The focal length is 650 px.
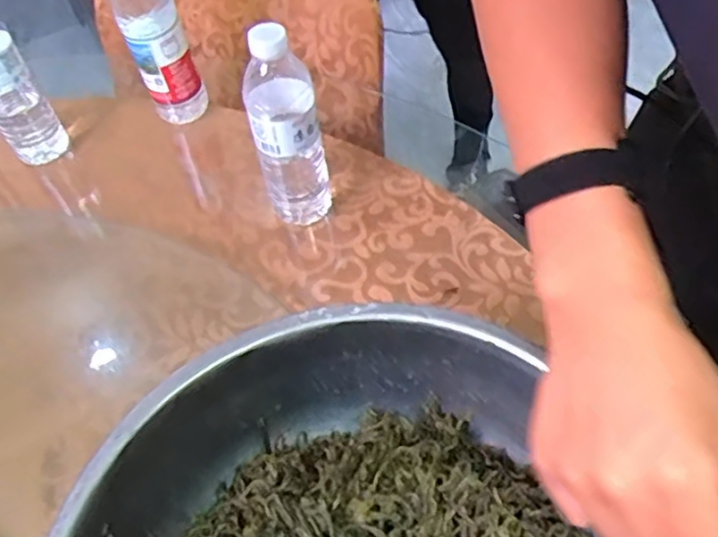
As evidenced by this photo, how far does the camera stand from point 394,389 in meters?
0.482

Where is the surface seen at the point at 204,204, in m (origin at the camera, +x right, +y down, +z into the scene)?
(-0.169, -0.070, 0.705)

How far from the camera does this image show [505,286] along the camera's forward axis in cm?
62.2

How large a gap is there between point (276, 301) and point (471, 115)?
98.8 centimetres

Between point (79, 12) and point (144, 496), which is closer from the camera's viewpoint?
point (144, 496)

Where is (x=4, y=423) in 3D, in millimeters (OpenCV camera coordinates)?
(-319, 139, 587)

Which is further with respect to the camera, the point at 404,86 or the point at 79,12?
the point at 79,12

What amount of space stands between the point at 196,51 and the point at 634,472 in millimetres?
765

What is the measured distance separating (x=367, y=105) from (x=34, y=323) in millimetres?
478

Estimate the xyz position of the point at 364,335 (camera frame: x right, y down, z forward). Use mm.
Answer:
(4, 45, 443)

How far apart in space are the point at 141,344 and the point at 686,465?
479mm

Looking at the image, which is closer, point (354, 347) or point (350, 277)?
point (354, 347)

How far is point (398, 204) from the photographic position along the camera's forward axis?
0.689 metres

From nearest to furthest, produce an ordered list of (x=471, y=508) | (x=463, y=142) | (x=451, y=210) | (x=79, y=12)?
(x=471, y=508) → (x=451, y=210) → (x=463, y=142) → (x=79, y=12)

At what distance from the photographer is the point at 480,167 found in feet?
5.183

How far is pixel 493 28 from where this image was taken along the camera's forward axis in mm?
353

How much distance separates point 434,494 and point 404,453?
3.1cm

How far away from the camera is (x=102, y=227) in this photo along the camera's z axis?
2.282 ft

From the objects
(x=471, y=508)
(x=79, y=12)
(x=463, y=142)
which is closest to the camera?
(x=471, y=508)

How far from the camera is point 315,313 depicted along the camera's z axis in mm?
431

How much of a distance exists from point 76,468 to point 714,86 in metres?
0.546

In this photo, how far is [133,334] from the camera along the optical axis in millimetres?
619

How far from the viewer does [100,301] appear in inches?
25.13
